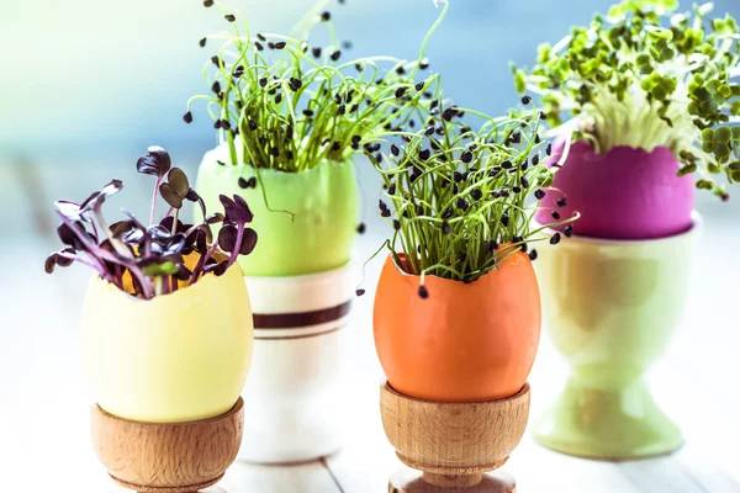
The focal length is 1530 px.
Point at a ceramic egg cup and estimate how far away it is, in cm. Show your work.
Pixel: (613, 340)
Endpoints: (601, 456), (623, 242)
Span in the image = sqrt((623 - 601)^2 + (456 - 242)^2) = 215 px
Actual span: about 6.2 cm
Depth = focal length * actual span / span in the image = 1530 * 6.2 / 215 = 44.1 cm
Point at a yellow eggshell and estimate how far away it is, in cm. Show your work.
Pixel: (169, 349)
Endpoints: (85, 361), (252, 337)
Span in the image = sqrt((252 - 85)^2 + (361 - 337)^2) = 169 px
Actual span: about 4.0 cm
Depth = focal length * actual span / span in the image = 1530 * 4.0 / 169 = 36.2 cm
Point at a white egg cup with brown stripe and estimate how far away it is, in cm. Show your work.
Pixel: (296, 366)
Endpoints: (281, 462), (308, 275)
Span in the image = sqrt((308 - 281)^2 + (462 - 275)^2) = 189 px
Actual span: about 5.5 cm
Depth = focal length * actual span / span in the image = 1530 * 5.5 / 189 = 44.5 cm
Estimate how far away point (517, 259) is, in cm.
39.5
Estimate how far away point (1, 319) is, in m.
0.572
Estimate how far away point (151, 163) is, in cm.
38.0
